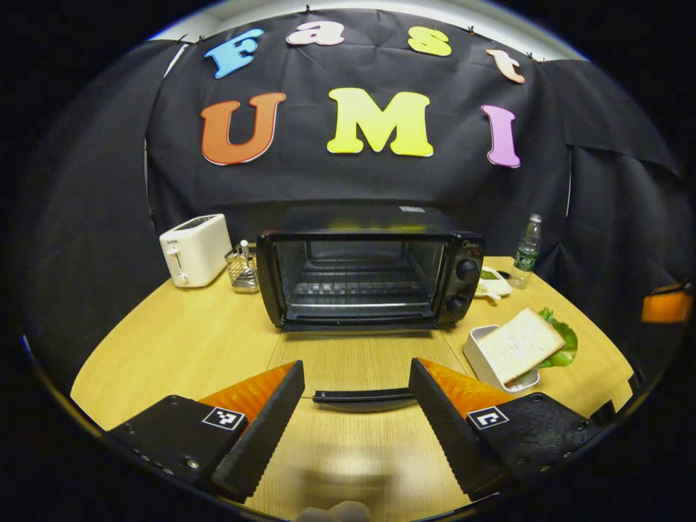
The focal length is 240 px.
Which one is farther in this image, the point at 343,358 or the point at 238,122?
the point at 238,122

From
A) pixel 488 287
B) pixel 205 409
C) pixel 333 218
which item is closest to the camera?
pixel 205 409

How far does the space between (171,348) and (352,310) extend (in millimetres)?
338

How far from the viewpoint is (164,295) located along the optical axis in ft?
1.44

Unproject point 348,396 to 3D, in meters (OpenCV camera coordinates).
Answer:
(-0.002, 0.175, 0.221)

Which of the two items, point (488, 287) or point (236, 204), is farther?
point (236, 204)

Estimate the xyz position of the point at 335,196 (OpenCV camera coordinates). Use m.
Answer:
(-0.038, -0.213, 0.644)

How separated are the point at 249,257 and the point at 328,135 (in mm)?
446

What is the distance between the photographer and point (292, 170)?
611 millimetres

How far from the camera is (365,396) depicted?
22.1cm

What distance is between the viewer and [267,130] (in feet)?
1.84

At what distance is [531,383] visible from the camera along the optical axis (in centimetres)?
18.9

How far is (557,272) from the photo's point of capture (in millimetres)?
623

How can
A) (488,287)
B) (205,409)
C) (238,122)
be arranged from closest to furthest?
(205,409) → (488,287) → (238,122)

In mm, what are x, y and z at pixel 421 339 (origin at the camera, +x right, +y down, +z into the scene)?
(117, 142, 336)

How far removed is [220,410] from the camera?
0.07 meters

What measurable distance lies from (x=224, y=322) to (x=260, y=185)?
0.46 meters

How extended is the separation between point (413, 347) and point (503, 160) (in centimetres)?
74.9

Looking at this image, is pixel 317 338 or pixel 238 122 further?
pixel 238 122

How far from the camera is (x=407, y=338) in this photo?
1.117ft

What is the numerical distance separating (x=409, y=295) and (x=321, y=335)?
0.547 feet

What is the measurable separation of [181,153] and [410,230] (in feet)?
2.60

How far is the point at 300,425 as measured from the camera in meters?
0.20
